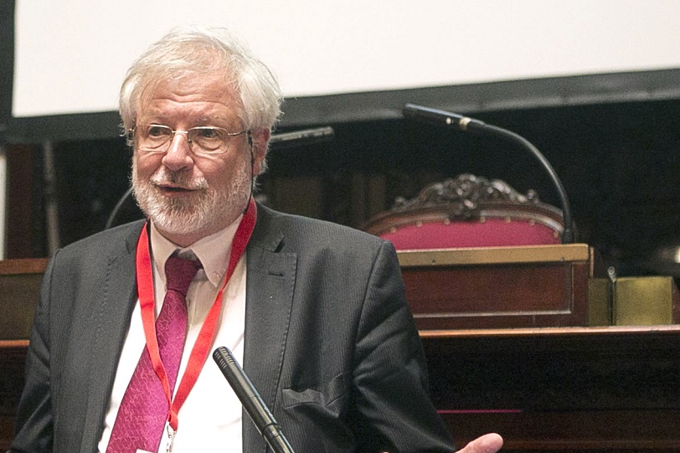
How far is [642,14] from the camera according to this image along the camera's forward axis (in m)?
4.79

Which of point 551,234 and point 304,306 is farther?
point 551,234

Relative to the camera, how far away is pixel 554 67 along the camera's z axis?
15.9ft

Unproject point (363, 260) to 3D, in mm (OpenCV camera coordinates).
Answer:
(32, 50, 2312)

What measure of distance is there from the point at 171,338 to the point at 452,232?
6.61 ft

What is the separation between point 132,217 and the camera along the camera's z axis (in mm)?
5990

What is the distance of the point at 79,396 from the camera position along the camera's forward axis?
2.23m

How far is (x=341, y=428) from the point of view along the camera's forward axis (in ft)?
7.17

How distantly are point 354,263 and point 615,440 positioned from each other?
80 cm

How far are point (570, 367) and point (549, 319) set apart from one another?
175 millimetres

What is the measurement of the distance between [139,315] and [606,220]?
10.8 ft

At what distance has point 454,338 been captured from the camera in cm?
285

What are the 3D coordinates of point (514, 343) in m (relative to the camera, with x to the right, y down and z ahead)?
(0.30, 0.21, 2.83)

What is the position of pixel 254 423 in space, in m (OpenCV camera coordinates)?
(-0.10, 0.23, 1.90)

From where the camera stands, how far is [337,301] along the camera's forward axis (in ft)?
7.48

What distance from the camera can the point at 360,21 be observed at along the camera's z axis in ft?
16.5

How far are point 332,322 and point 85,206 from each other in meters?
3.77

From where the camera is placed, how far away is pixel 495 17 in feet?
16.1

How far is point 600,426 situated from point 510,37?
7.27 ft
